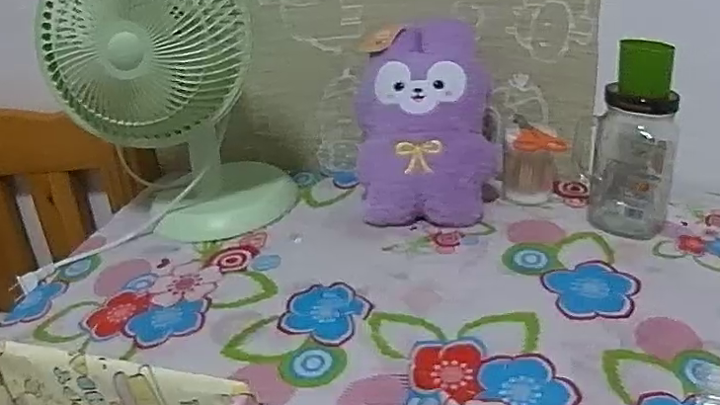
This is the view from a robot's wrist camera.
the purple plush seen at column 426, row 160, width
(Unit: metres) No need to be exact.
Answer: 0.12 metres
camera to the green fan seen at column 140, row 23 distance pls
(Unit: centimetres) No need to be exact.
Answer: 42 centimetres
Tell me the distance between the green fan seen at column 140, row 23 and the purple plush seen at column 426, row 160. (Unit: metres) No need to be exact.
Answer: 0.29 metres
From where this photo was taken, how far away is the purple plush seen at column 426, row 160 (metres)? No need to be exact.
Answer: 0.57 metres
